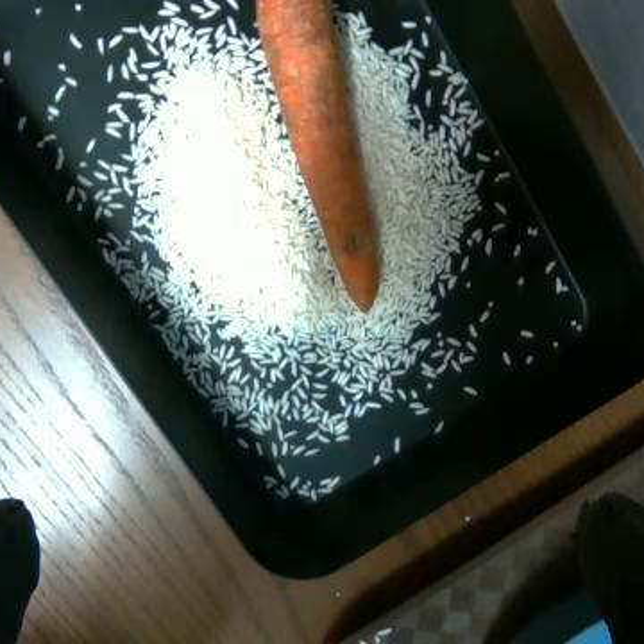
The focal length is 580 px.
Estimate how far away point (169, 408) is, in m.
0.232
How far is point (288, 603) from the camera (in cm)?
27.7
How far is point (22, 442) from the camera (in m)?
0.254
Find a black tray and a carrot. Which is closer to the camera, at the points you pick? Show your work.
Black tray: at (303, 537), depth ≈ 25.2 cm
Carrot: at (338, 181), depth ≈ 22.3 cm
Depths: 22.3 < 25.2
Closer: carrot
